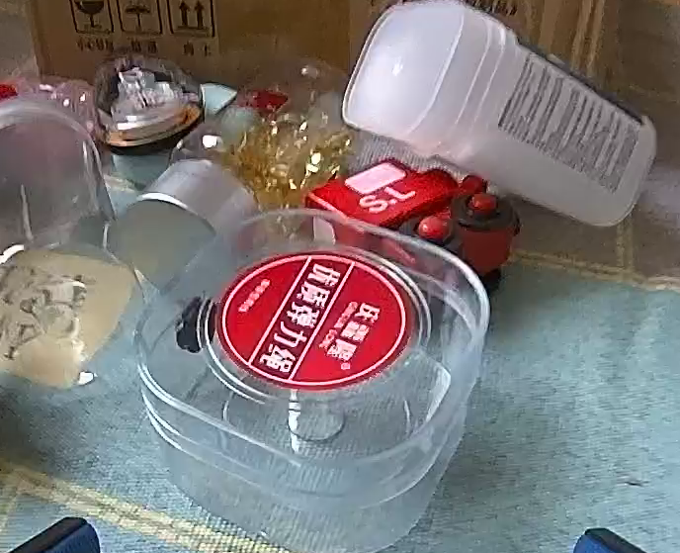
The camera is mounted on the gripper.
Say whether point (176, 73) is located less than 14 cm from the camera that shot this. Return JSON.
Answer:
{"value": false}
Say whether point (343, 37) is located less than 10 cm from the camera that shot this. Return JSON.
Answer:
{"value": false}
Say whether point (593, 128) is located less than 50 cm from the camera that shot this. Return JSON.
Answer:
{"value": true}
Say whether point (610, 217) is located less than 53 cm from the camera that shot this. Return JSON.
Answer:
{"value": true}
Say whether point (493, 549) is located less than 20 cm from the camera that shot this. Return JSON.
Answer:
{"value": true}
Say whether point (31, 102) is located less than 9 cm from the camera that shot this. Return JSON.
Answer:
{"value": false}
